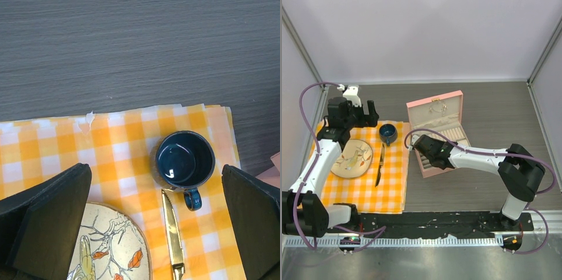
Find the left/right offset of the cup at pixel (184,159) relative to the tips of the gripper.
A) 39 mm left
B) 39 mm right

B

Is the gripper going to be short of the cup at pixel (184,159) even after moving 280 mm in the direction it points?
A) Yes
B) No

B

